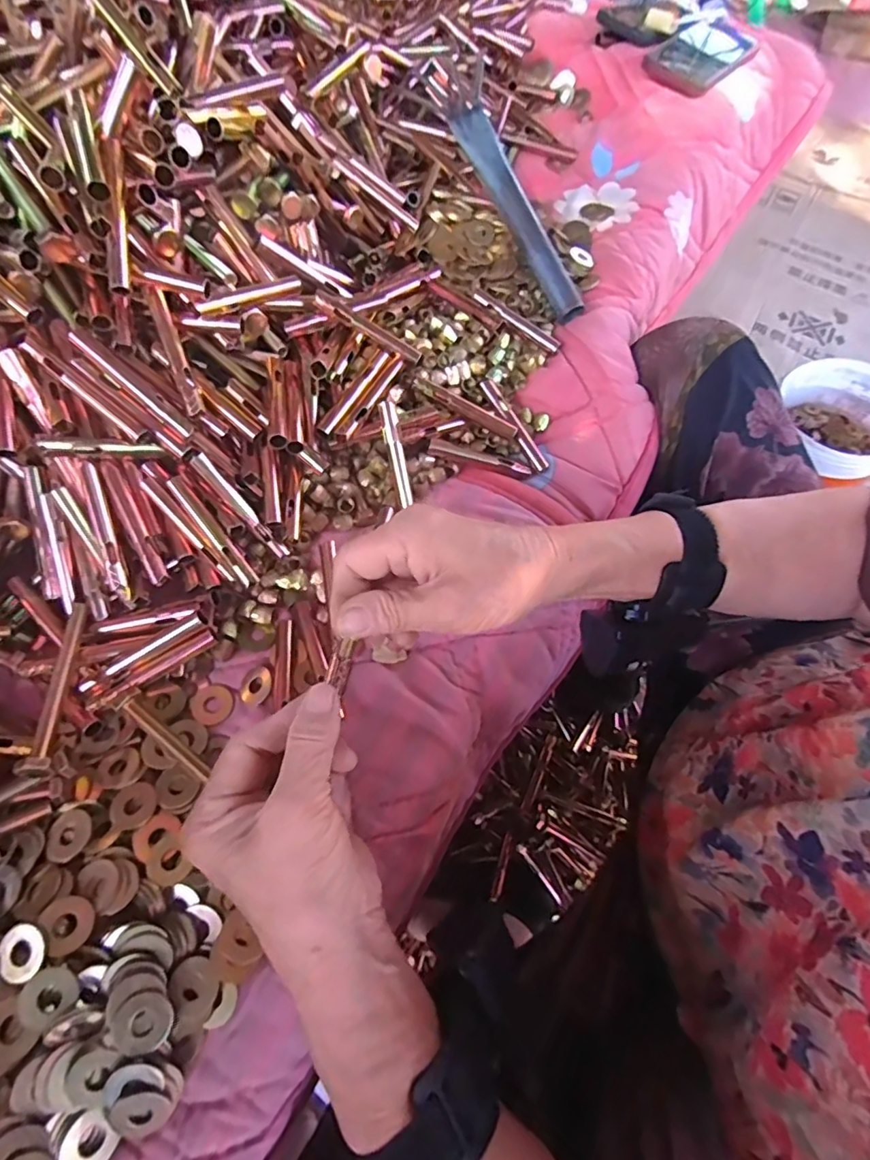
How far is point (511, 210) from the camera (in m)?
0.440
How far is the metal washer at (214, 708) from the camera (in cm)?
32.6
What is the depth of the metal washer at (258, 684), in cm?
33.0
